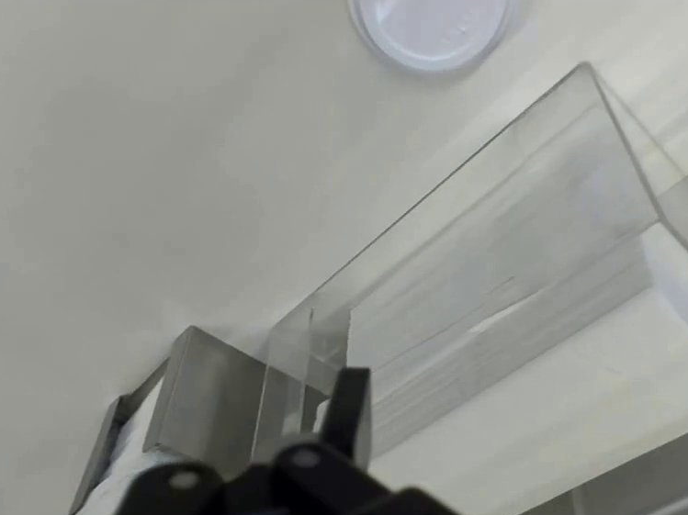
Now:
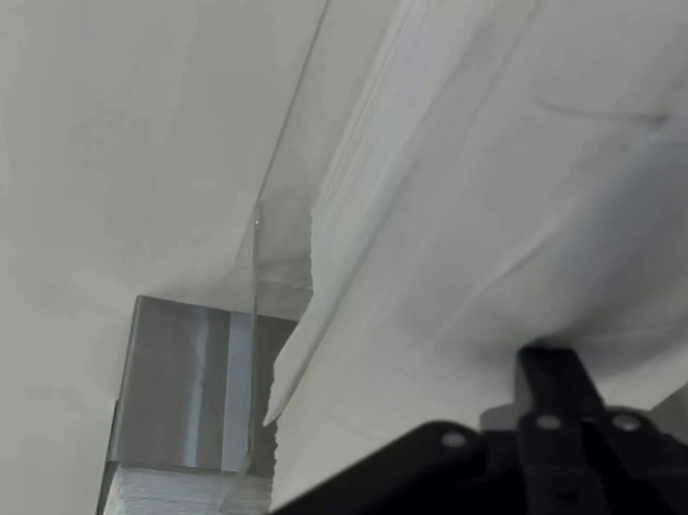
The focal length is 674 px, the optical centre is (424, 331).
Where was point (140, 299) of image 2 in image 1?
[191, 328]
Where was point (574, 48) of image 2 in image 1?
[592, 327]
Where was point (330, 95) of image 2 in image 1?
[398, 246]
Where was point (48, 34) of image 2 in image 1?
[244, 157]
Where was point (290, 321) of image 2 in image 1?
[292, 377]
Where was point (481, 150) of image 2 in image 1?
[537, 349]
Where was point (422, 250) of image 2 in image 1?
[487, 381]
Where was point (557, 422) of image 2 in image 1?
on the gripper
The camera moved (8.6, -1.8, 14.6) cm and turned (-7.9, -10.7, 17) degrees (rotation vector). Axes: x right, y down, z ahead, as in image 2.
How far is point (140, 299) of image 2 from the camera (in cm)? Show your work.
Match in image 1: (191, 328)
Lens distortion: small
Without the rotation = (191, 328) rotated by (7.9, 10.7, -17) degrees = (318, 285)
Shift in x = 318 - 140 = 178 px
Pixels from centre = 318 - 424 = -106 px
Depth = (focal length * move right - pixels from centre * move ahead) / shift = (674 * 8.6 - (-106) * 14.6) / 178 = (5796.4 - (-1547.6)) / 178 = 7344 / 178 = 41.3 cm
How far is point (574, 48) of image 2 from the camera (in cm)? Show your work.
Match in image 1: (592, 327)
Lens distortion: small
Without the rotation = (592, 327) rotated by (7.9, 10.7, -17) degrees = (712, 158)
Shift in x = 712 - 574 = 138 px
Pixels from centre = 712 - 424 = 288 px
Depth = (focal length * move right - pixels from centre * move ahead) / shift = (674 * 8.6 - 288 * 14.6) / 138 = (5796.4 - 4204.8) / 138 = 1591.6 / 138 = 11.5 cm
